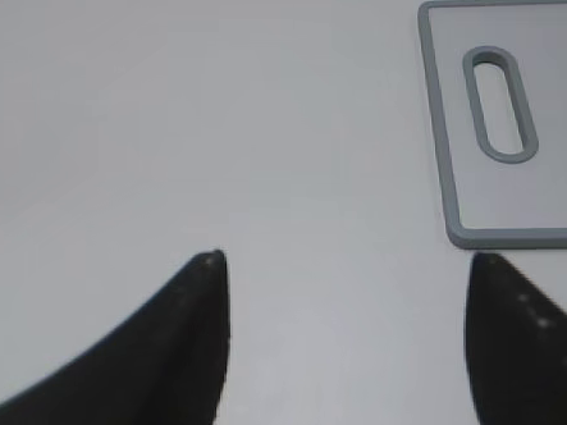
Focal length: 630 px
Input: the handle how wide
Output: 39 millimetres
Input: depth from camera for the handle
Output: 474 millimetres
